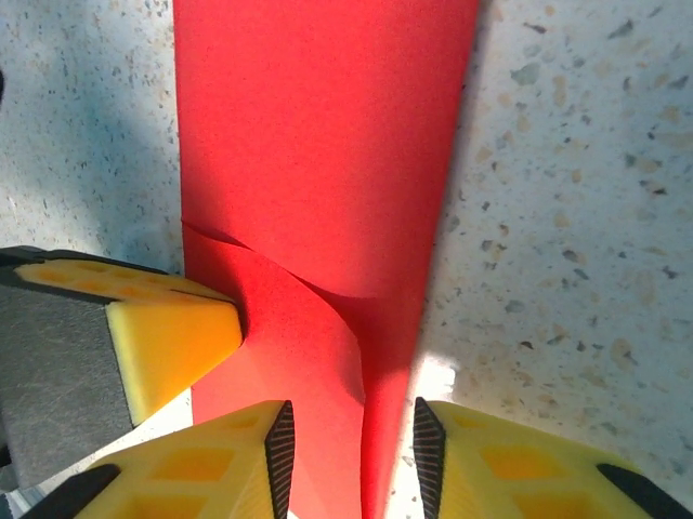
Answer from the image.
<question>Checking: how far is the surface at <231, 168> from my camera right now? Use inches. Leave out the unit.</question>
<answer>5</answer>
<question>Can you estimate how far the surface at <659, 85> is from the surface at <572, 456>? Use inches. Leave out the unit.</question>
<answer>2</answer>
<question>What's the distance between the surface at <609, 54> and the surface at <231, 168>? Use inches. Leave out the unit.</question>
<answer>4</answer>
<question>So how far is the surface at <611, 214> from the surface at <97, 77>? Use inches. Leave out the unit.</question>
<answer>7</answer>
